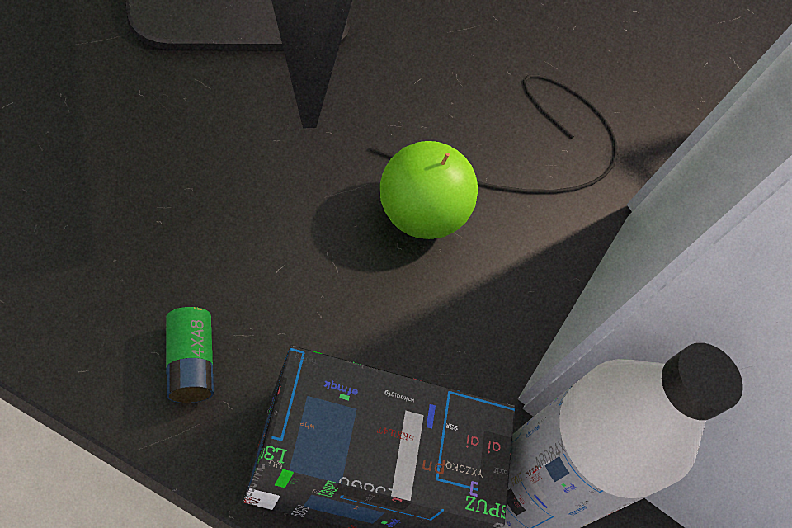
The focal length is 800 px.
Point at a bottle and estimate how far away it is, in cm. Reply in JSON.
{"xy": [616, 437], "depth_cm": 35.7}
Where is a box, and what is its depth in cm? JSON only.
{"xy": [379, 449], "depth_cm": 40.0}
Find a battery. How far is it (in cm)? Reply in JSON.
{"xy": [189, 355], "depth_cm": 45.0}
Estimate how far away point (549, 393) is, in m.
0.49
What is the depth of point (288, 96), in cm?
59.7
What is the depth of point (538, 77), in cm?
67.9
